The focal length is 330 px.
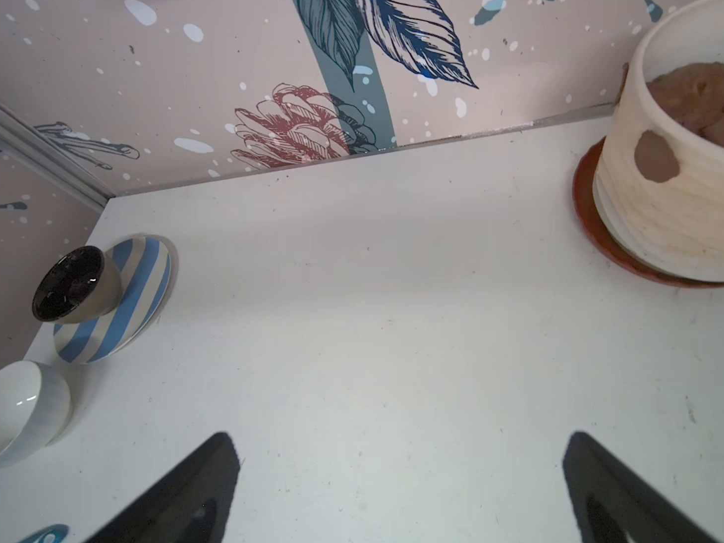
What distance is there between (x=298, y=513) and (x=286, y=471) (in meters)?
0.039

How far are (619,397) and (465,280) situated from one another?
18.8 cm

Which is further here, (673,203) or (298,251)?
(298,251)

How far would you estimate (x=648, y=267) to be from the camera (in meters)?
0.318

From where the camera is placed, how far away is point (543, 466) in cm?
29.8

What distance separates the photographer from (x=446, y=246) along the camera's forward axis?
430mm

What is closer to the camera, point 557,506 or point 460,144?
point 557,506

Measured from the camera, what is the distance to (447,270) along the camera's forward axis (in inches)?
16.38

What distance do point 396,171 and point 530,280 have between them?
257 mm

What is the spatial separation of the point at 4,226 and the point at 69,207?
10.4cm

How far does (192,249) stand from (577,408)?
579 millimetres

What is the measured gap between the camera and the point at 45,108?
0.606 metres

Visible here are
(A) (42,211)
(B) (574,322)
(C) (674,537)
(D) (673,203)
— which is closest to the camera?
(C) (674,537)

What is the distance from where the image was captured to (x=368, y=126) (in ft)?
1.827

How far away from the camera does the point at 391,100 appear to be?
0.521 metres

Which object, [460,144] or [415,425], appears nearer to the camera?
[415,425]

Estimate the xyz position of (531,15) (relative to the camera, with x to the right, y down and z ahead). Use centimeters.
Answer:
(22.3, -31.5, 40.6)

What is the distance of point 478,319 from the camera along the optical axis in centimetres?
37.6

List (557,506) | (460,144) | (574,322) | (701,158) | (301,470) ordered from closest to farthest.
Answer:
(701,158) → (557,506) → (574,322) → (301,470) → (460,144)

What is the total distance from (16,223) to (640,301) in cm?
95.6

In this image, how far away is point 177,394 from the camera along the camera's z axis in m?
0.466

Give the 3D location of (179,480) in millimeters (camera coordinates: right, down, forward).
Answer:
(-40, 43, 80)

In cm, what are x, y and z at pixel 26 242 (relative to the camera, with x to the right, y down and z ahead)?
(-59.0, -5.0, 66.1)
